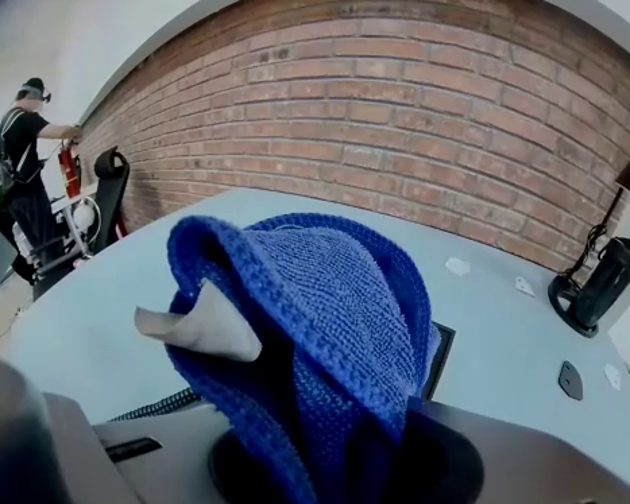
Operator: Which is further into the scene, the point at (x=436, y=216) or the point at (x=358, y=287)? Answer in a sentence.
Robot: The point at (x=436, y=216) is more distant.
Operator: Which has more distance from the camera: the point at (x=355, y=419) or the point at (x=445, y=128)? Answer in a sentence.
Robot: The point at (x=445, y=128) is further.
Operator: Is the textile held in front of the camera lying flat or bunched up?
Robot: The textile is bunched up rather than lying flat.
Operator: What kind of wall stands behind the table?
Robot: A brick wall stands behind the table.
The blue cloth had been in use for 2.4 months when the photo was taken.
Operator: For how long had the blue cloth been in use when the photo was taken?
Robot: The blue cloth had been in use for 2.4 months.
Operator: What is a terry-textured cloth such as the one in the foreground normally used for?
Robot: It is normally used for wiping, cleaning or drying surfaces.
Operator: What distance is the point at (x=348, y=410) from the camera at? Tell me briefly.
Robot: About 0.057 metres from the camera.
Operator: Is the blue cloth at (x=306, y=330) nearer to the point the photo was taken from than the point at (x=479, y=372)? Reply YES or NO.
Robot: YES
